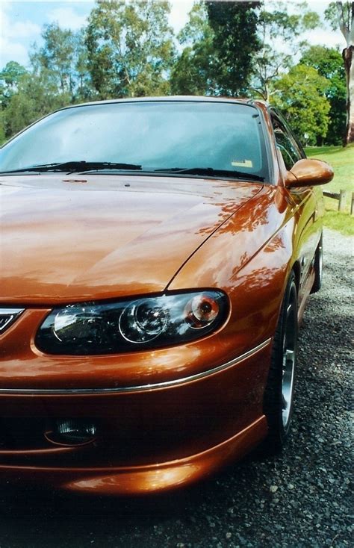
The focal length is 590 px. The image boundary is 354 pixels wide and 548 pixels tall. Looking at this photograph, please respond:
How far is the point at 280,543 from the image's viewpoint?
6.10 feet

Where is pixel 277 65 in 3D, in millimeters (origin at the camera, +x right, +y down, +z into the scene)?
(7246, -15058, 42625)

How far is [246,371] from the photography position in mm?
1810

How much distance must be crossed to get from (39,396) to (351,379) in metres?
2.13

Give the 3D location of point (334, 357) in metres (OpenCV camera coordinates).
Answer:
(0.96, 0.51, 3.59)

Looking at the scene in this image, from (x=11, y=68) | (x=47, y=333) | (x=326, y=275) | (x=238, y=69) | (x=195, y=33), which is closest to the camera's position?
(x=47, y=333)

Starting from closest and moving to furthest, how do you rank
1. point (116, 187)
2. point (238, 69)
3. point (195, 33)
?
point (116, 187) < point (238, 69) < point (195, 33)

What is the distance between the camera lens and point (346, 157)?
23828 millimetres

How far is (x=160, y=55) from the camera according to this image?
5081 centimetres

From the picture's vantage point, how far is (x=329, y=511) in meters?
2.03

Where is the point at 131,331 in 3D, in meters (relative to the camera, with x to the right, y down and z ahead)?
(-0.13, 0.16, 1.64)

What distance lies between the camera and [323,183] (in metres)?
2.95

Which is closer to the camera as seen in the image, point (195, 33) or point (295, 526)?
point (295, 526)

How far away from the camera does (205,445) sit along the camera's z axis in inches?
68.9

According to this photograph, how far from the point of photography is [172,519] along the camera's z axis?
1972 mm

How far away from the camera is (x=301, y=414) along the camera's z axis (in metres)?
2.80

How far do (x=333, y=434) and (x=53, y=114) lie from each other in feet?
7.87

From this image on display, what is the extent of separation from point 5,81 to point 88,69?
83.5 ft

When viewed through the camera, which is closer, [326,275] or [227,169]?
[227,169]

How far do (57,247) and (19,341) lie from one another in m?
0.36

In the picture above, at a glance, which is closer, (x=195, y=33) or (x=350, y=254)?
(x=350, y=254)

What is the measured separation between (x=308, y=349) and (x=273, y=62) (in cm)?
4194

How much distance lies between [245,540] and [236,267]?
864mm
